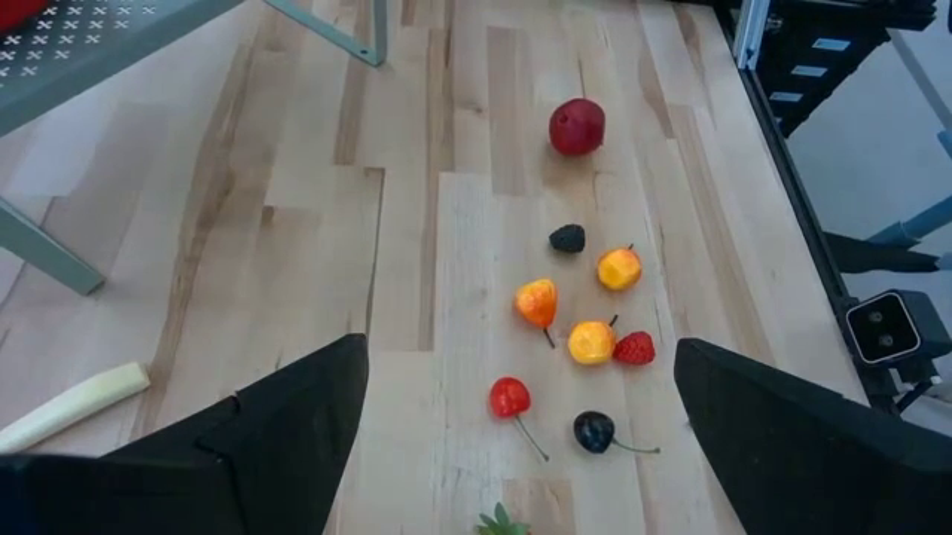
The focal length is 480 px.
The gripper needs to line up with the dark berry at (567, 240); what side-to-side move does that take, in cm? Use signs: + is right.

+5.4

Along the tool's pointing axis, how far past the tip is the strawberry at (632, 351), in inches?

7.5

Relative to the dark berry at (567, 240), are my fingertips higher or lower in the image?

lower

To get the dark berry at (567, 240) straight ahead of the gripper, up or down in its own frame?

down

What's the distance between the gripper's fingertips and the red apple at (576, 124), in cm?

32.0

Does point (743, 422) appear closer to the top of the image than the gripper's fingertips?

no

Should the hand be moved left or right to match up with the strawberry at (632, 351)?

right

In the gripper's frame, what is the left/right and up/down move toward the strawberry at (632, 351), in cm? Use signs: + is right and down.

(+9.2, +10.6)

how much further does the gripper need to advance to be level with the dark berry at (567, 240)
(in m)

0.252

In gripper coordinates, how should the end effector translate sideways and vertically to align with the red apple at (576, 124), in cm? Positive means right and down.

(+6.7, -3.5)

